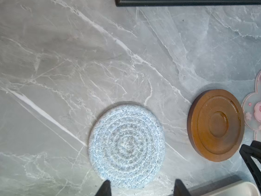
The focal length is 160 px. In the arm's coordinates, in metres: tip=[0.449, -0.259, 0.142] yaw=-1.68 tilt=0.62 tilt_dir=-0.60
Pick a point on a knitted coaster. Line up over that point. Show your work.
Knitted coaster: pixel (127, 147)
Spot straight below the gripper: (112, 148)
Gap right in the image ≈ 0.020 m
Gap up in the image ≈ 0.001 m
Image right, in the arm's axes = (cos(yaw), sin(yaw)) = (cos(-1.68), sin(-1.68)) = (-0.109, -0.994)
Image up, in the arm's axes = (-sin(yaw), cos(yaw)) = (0.994, -0.109)
Move = gap right × image right + gap up × image up = 0.020 × (-0.109, -0.994) + 0.001 × (0.994, -0.109) = (-0.001, -0.020) m
Target = tip + move = (0.449, -0.259) + (-0.001, -0.020) = (0.448, -0.279) m
Length of the move = √((-0.001)² + (-0.020)²) = 0.02002 m
Already lined up (within 0.02 m)? 0.02002 ≥ 0.02, so no
